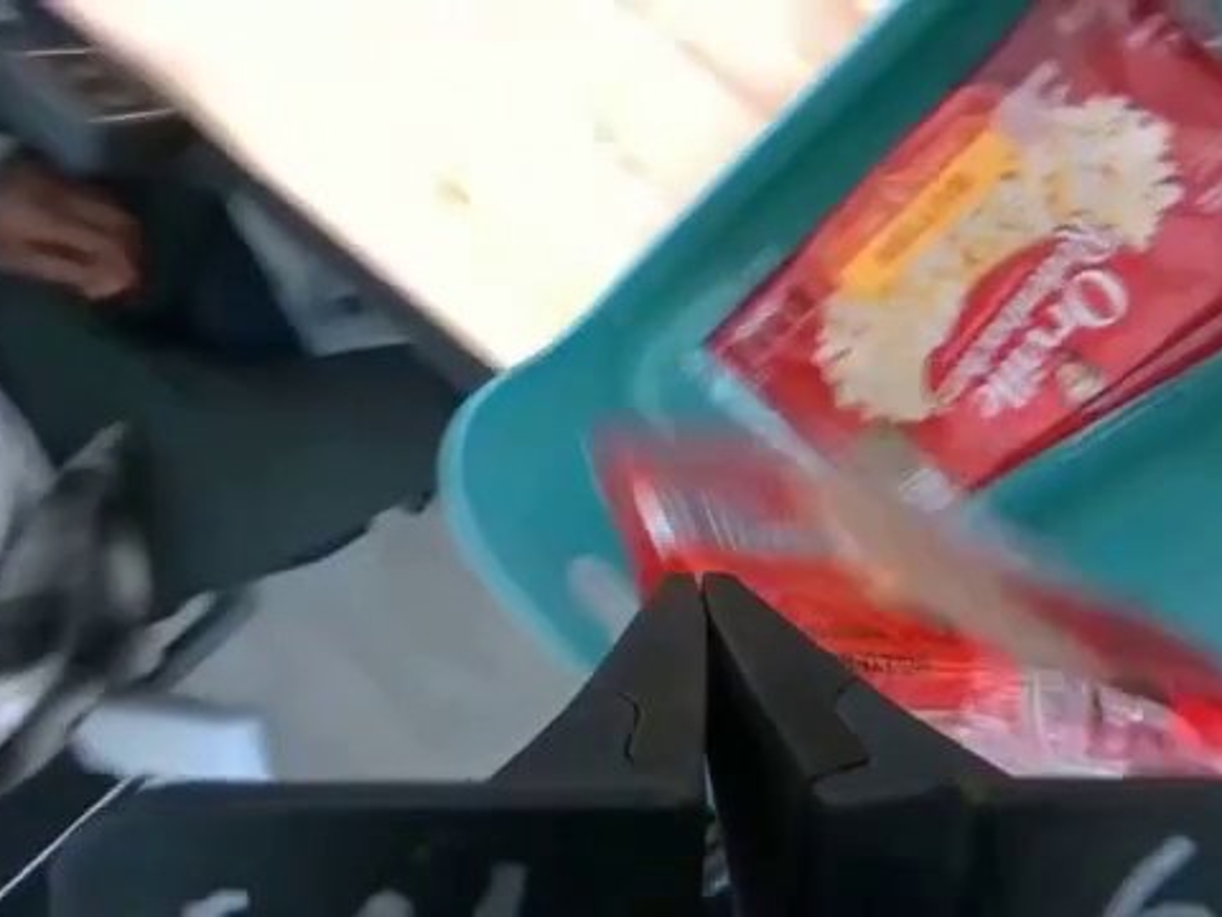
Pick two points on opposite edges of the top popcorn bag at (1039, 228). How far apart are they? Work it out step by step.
Physical size ≈ 11.8 cm
Opposite edges: (960, 86), (1132, 395)
Apparent size = sqrt((1132 - 960)^2 + (395 - 86)^2) = 354 px
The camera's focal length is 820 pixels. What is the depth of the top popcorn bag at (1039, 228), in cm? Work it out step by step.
Depth = focal length * physical size / apparent size = 820 * 11.8 / 354 = 27.3 cm
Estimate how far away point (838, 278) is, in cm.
29.1
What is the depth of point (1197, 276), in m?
0.258
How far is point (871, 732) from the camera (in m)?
0.064
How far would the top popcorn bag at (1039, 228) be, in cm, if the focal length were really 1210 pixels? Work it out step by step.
Depth = focal length * physical size / apparent size = 1210 * 11.8 / 354 = 40.3 cm
